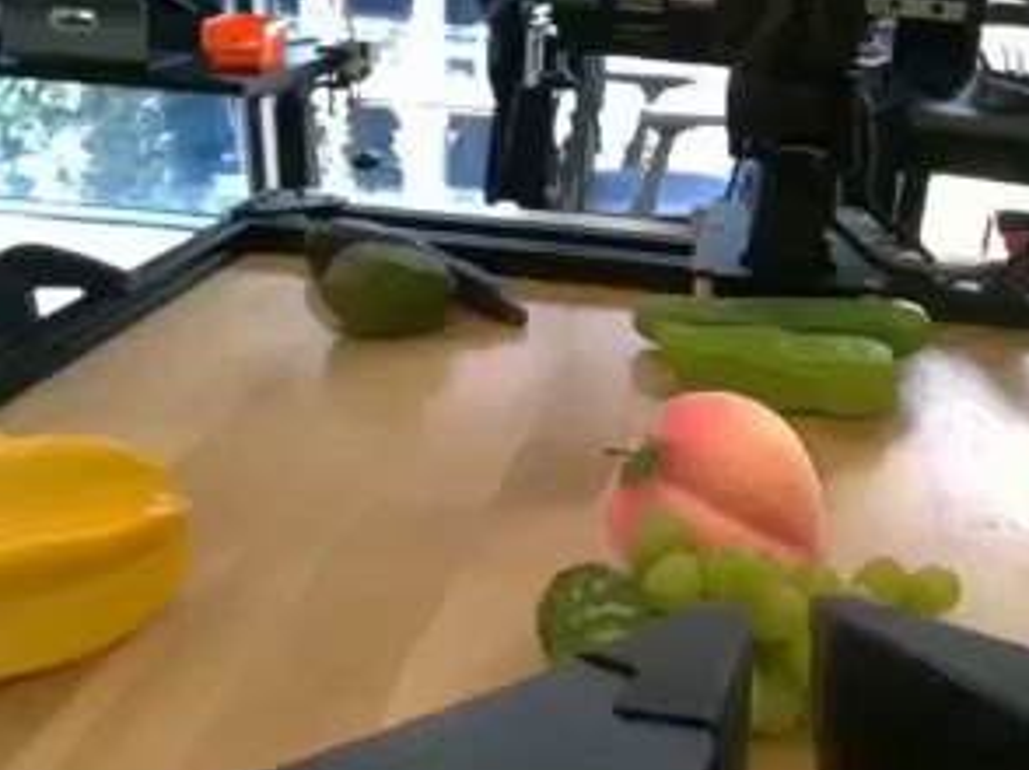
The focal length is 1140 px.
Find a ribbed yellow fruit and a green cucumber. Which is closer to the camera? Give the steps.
Ribbed yellow fruit: at (12, 565), depth ≈ 34.3 cm
Green cucumber: at (827, 376), depth ≈ 59.9 cm
Depths: 34.3 < 59.9
Closer to the camera: ribbed yellow fruit
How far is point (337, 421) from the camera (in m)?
0.541
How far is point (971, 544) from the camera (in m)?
0.481
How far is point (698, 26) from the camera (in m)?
0.574
